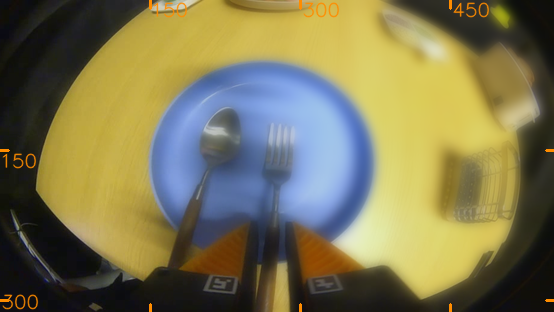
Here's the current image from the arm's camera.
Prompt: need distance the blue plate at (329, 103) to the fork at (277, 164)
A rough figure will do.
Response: 0.09 m

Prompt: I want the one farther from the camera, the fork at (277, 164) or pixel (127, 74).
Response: pixel (127, 74)

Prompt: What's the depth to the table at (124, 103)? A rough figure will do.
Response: 0.21 m

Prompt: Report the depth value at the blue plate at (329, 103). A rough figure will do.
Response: 0.19 m

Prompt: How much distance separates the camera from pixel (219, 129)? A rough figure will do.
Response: 0.18 m

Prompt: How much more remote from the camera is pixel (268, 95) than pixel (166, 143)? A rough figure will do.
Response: 0.03 m

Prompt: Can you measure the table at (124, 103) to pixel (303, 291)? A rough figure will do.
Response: 0.31 m

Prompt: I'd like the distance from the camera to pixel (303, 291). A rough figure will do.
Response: 0.06 m

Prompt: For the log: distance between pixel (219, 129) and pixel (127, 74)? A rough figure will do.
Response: 0.23 m

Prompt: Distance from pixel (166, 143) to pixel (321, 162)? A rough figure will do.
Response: 0.16 m

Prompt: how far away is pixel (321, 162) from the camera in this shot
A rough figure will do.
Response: 0.19 m

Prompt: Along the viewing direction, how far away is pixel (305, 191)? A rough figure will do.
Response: 0.18 m

